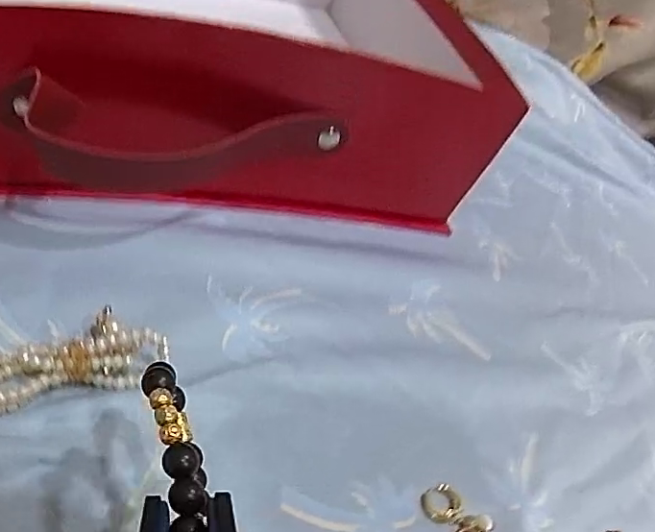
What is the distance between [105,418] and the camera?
0.171 metres

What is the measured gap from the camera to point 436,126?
0.271m

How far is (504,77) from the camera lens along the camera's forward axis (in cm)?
29.0

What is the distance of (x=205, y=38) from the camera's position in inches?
8.13

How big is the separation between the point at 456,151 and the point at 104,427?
209 millimetres

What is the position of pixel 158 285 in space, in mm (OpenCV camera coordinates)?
(-64, 7, 220)

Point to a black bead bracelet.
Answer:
[183, 493]

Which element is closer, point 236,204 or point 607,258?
point 236,204

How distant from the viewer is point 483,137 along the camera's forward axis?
284mm

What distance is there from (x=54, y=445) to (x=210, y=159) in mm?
119

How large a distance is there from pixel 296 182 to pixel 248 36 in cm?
8.3

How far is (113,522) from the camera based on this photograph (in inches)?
5.81

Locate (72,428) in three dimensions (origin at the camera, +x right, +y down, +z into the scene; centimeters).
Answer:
(-7.7, 4.9, 16.3)

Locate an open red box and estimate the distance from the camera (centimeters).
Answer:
(157, 118), 22.8 centimeters

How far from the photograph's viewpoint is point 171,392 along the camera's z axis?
13.3cm

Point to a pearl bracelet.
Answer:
(61, 360)

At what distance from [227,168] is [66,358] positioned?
10.2 centimetres

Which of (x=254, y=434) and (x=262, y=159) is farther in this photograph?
(x=262, y=159)

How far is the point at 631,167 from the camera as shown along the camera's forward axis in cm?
58.9

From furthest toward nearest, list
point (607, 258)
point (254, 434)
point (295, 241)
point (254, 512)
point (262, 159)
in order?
point (607, 258) → point (295, 241) → point (262, 159) → point (254, 434) → point (254, 512)
